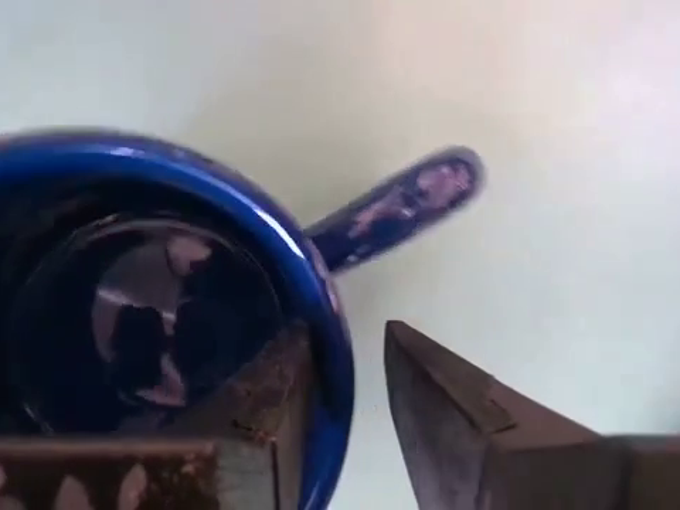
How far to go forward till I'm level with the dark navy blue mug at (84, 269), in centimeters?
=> 3.3
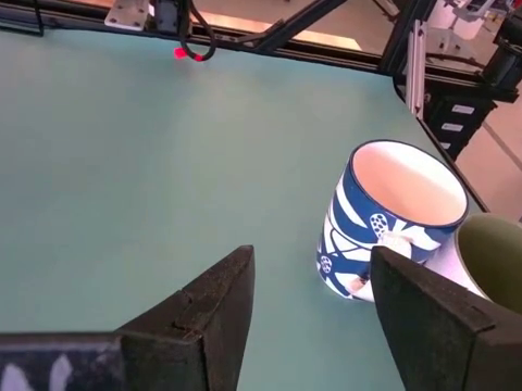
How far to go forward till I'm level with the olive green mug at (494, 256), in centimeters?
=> 13.6
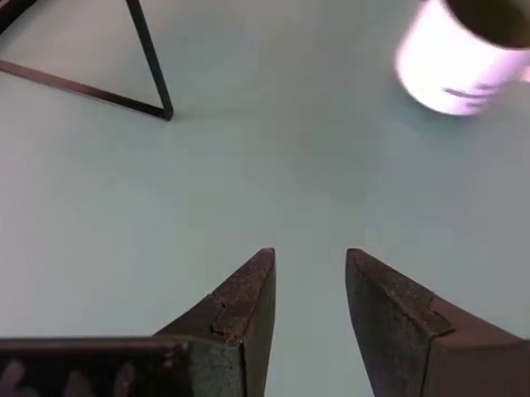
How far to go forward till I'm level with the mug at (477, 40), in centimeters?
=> 17.8
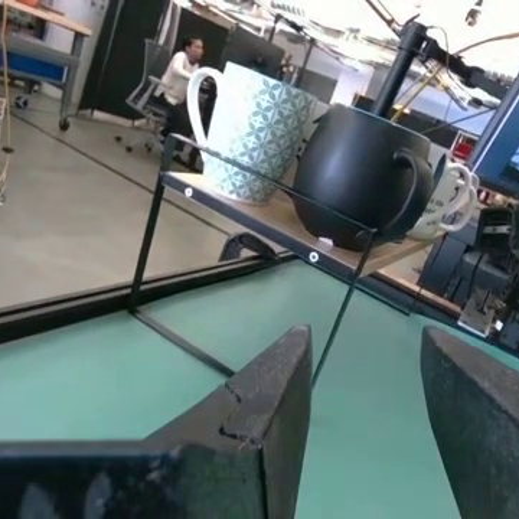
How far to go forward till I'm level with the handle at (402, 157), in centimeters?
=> 26.1
